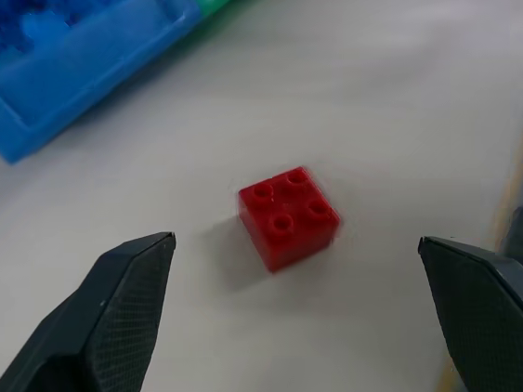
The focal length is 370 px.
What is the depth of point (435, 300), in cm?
9.9
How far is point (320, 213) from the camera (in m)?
0.142
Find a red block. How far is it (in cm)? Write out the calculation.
Position in the image: (292, 222)
Edge pixels: (270, 178), (309, 256)
Size in the image = sqrt((309 - 270)**2 + (256 - 178)**2) = 87 px
Physical size ~ 3.5 cm
Distance from the camera = focal length * physical size / size in the image = 370 * 3.5 / 87 = 14.9 cm
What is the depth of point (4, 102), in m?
0.154
